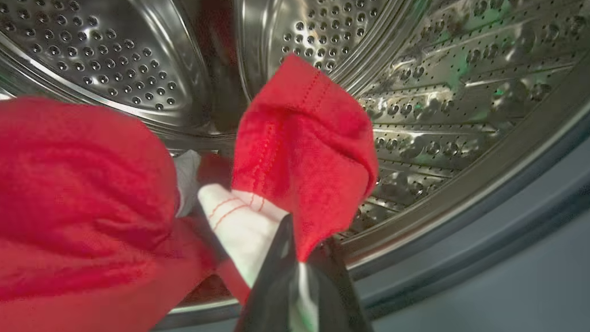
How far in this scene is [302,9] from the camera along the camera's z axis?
0.320 m

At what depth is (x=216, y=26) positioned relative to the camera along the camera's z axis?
31.4 cm

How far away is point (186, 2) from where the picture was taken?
0.298 metres

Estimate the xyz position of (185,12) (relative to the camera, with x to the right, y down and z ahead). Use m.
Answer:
(-0.112, -0.156, 0.303)

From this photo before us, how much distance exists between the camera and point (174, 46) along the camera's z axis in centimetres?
32.0

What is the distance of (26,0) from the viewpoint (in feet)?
0.872

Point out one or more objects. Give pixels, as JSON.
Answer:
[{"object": "clothes", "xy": [303, 140]}, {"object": "grey rubber gasket", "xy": [510, 261]}]

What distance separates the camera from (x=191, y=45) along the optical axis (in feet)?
1.059

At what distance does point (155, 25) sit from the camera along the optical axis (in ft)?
1.004

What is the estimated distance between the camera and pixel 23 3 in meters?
0.266
